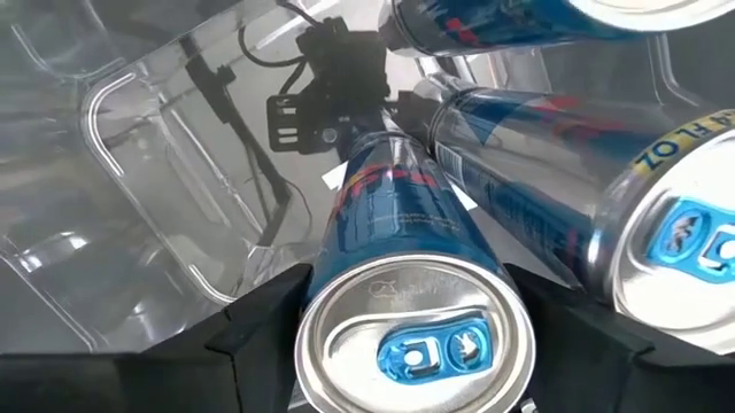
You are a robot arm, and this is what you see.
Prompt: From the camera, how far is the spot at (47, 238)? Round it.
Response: 21 centimetres

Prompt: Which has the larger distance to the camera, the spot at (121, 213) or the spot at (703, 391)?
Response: the spot at (121, 213)

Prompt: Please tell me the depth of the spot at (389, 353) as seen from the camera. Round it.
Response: 7 centimetres

